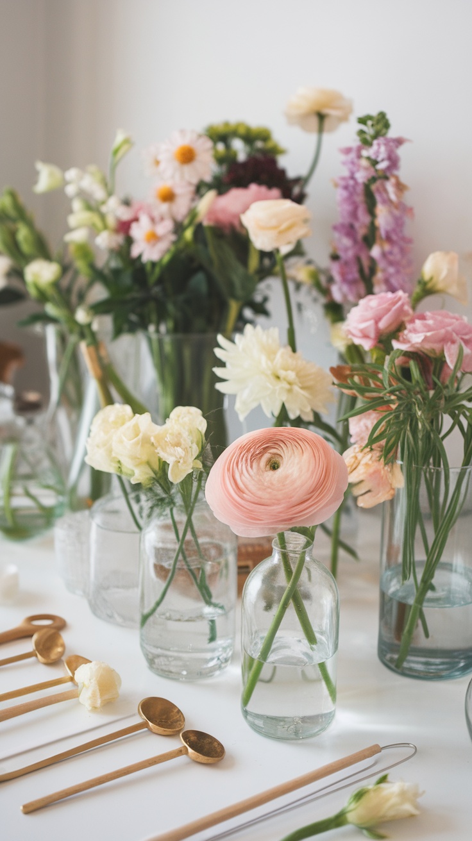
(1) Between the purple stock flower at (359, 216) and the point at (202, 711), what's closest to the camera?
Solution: The point at (202, 711)
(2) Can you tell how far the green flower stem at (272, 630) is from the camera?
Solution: 70.1 centimetres
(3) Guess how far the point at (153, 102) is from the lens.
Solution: 122.2 centimetres
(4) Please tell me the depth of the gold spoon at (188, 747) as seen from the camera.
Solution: 69.0 centimetres
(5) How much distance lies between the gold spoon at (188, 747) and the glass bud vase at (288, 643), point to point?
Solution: 8.3 centimetres
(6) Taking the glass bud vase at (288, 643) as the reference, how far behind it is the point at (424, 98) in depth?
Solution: 23.1 centimetres
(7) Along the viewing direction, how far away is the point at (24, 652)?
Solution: 80.5 centimetres
